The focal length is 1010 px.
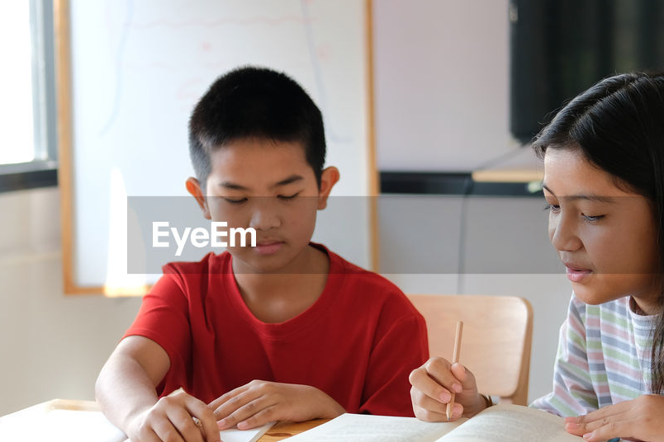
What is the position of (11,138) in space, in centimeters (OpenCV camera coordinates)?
(-90, -23, 283)

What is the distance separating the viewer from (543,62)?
2619 mm

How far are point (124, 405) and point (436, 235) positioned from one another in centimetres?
171

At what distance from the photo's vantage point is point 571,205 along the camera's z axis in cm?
126

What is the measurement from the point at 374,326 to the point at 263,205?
0.82ft

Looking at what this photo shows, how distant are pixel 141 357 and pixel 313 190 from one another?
38 cm

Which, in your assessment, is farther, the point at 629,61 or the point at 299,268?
the point at 629,61

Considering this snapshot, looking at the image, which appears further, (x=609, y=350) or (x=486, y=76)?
(x=486, y=76)

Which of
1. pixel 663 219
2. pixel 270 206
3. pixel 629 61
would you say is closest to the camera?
pixel 663 219

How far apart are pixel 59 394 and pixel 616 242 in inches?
76.7

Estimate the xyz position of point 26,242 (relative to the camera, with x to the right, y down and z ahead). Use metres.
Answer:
(-0.83, 0.06, 2.71)

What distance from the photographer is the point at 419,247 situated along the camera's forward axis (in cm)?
288

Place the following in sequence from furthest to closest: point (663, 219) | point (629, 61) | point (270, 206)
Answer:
1. point (629, 61)
2. point (270, 206)
3. point (663, 219)

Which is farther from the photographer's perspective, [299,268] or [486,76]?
[486,76]

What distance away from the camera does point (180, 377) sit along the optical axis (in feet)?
5.04

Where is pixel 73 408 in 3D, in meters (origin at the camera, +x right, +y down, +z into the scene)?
(-0.36, 0.26, 1.41)

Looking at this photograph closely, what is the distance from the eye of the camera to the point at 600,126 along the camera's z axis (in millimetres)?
1252

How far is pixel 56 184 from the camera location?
2.86 m

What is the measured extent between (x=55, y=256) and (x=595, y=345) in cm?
175

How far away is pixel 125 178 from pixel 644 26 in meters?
1.35

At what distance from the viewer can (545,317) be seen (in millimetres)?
2735

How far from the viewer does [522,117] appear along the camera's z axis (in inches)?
105

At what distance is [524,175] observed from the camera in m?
2.49
